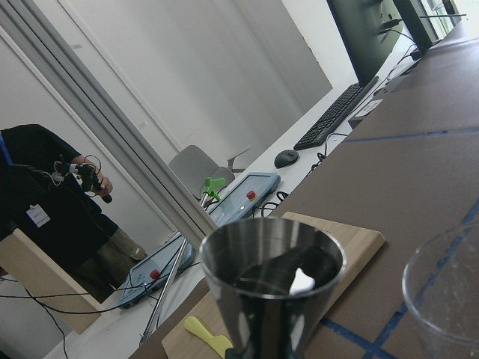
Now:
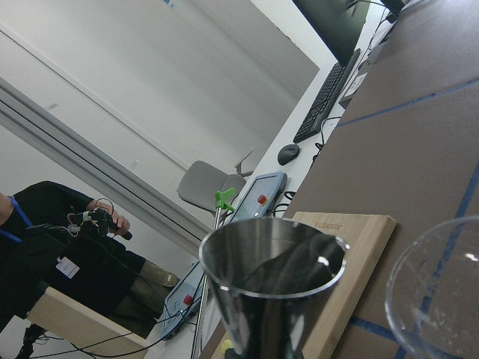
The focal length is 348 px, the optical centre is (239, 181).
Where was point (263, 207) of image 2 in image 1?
[251, 202]
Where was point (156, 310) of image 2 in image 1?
[117, 278]
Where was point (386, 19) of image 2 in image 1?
[410, 55]
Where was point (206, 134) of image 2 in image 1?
[206, 122]
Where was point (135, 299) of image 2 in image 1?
[98, 263]
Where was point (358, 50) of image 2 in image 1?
[377, 78]
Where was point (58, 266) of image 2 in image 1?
[28, 212]
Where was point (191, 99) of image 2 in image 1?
[200, 84]
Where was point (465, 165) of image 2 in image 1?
[463, 202]
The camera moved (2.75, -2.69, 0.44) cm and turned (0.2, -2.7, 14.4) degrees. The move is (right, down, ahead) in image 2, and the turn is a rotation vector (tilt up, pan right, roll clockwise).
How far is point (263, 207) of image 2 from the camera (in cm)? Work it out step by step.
Match in image 1: (251, 202)
Lens distortion: small
With the camera's turn undone = (251, 202) rotated by (-0.2, 2.7, -14.4) degrees = (272, 198)
Parallax in x = 272 - 263 = 9 px, too small to triangulate
Depth by eye ≈ 105.5 cm
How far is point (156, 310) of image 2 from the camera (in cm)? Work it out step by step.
Match in image 1: (117, 278)
Lens distortion: small
With the camera's turn undone = (117, 278) rotated by (-0.2, 2.7, -14.4) degrees = (162, 303)
Parallax in y = 303 - 310 = -7 px, too small to triangulate
Depth by eye ≈ 154.8 cm
